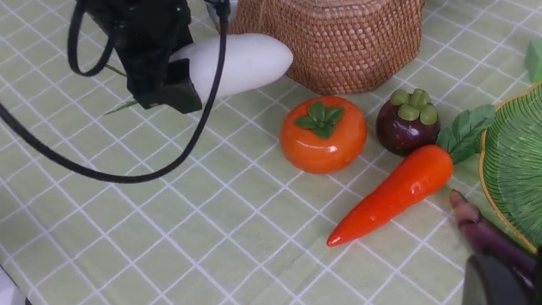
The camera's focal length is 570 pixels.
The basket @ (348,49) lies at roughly 59.1cm from the camera.
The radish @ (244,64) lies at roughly 51.4cm from the camera.
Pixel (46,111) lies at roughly 70.9cm from the camera.
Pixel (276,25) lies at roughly 62.0cm from the camera.
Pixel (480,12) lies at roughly 71.7cm from the camera.
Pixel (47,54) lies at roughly 78.4cm from the camera.
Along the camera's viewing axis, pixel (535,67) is 61.5cm out.
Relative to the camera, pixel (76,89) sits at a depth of 72.8cm.
